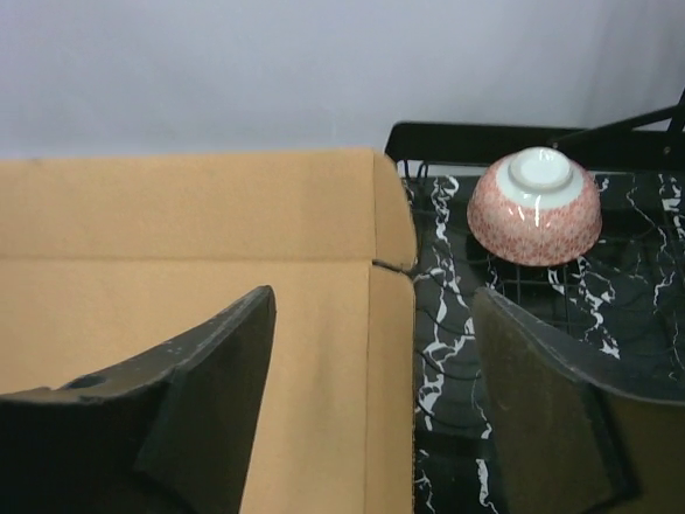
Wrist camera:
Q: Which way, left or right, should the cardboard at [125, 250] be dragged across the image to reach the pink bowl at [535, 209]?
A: right
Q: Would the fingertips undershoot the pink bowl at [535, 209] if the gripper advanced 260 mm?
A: no
